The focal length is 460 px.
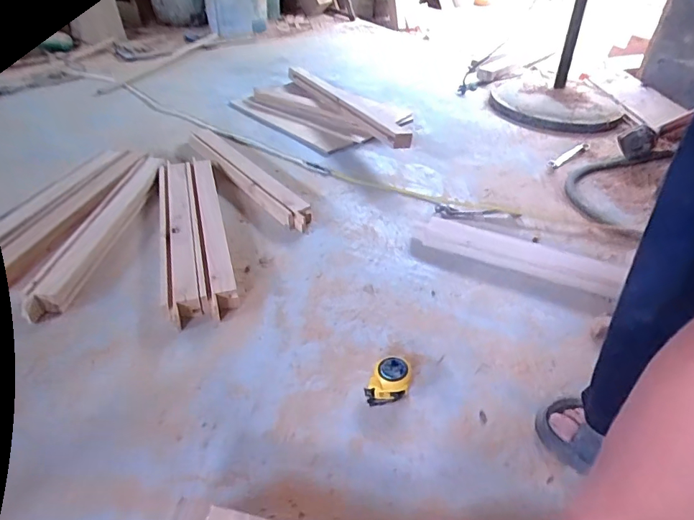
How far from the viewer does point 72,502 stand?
1.687ft

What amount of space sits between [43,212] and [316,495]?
77.4 centimetres

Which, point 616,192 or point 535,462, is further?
point 616,192

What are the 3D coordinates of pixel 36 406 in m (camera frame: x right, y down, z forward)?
(-0.413, 0.196, 0.611)

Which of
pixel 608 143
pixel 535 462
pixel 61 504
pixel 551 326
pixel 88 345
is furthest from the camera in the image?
pixel 608 143

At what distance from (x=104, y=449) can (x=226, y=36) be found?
6.279ft

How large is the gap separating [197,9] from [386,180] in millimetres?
1644

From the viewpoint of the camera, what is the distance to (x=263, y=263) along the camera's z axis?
0.857 m

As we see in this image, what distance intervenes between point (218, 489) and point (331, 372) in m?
0.216

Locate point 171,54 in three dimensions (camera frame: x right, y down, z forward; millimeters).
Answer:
(-693, -813, 1809)

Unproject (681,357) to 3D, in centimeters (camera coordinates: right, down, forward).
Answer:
(21.5, 6.2, 29.4)

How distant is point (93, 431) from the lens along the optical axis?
58.6 centimetres

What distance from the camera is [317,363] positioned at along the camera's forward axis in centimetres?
68.8

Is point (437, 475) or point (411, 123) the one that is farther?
point (411, 123)

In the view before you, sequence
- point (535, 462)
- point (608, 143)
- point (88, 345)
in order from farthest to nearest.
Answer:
point (608, 143) > point (88, 345) > point (535, 462)

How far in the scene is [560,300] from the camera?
81.9 cm

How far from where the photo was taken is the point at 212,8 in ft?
6.931

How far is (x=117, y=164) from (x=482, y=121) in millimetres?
1077

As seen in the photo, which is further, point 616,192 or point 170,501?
point 616,192

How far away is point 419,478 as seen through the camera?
0.560 meters

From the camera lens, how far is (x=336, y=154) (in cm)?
121.0

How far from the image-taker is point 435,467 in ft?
1.880

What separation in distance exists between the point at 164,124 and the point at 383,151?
68.0 centimetres
